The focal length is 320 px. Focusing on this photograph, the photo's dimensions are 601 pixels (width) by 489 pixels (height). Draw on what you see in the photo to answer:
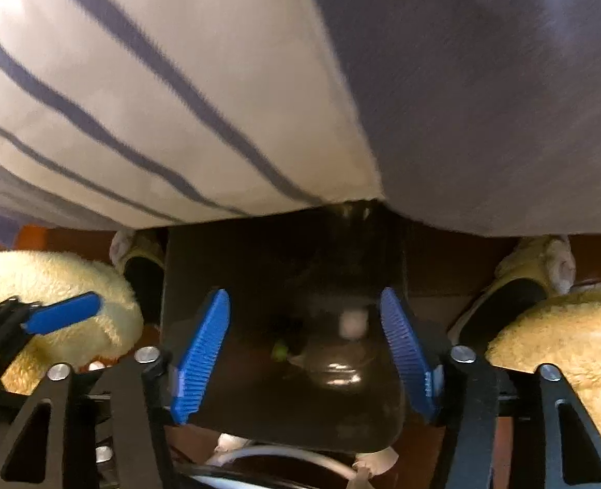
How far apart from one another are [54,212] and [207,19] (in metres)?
0.252

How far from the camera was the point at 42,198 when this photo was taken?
0.175m

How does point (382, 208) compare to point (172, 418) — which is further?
point (382, 208)

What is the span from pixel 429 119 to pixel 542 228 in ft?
0.457

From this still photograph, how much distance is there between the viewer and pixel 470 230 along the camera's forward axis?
0.584 ft

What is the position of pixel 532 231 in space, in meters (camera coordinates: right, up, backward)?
(0.147, 0.005, -0.162)

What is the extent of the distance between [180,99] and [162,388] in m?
0.081

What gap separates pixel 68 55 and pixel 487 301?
0.425 m

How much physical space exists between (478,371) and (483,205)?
0.096m

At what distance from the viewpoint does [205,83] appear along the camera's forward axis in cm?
7.5

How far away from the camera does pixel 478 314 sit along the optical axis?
0.343 m

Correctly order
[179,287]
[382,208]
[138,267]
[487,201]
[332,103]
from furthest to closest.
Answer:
[138,267], [179,287], [382,208], [487,201], [332,103]

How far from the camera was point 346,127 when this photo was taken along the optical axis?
94 millimetres

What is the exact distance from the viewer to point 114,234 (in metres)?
0.514

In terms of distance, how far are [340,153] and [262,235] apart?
130 millimetres

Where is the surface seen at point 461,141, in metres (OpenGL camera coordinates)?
(0.050, 0.031, -0.086)

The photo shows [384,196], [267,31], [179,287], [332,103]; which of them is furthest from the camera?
[179,287]

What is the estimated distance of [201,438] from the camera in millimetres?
443

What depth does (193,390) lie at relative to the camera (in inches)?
3.12

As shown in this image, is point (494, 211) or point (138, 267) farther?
point (138, 267)

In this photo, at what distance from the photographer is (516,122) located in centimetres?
6.7

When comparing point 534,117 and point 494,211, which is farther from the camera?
point 494,211

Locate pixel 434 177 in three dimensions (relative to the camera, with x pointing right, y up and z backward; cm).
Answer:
(5.4, 2.6, -11.9)
